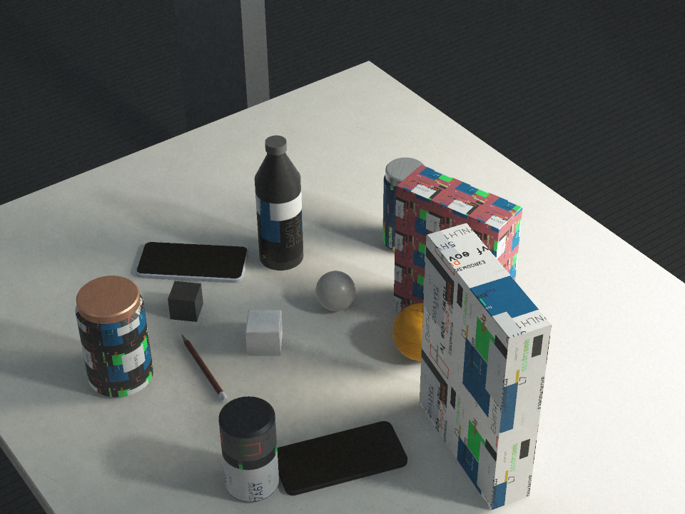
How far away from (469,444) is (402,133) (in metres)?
0.745

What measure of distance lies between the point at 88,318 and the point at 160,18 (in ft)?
9.036

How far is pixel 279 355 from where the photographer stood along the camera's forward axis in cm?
175.8

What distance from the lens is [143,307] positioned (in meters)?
1.650

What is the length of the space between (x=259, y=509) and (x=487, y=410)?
0.306 meters

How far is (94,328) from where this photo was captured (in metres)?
1.620

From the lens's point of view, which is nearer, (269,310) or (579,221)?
(269,310)

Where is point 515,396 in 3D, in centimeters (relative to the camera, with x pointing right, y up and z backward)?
(19.2, -15.5, -143.8)

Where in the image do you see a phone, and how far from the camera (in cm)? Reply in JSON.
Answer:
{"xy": [192, 262], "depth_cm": 190.0}

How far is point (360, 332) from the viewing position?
5.889 ft

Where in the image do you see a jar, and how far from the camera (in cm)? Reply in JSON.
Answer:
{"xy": [114, 336], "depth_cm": 162.7}

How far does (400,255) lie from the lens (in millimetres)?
1758

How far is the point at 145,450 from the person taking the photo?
1632 mm

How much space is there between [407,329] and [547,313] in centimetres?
23.2

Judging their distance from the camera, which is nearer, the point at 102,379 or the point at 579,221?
the point at 102,379

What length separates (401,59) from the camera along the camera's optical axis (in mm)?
4012

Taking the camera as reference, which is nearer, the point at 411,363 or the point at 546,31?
the point at 411,363

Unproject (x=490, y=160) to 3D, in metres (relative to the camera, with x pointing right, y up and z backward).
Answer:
(0.240, 0.156, -2.102)

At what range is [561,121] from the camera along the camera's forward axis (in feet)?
12.280
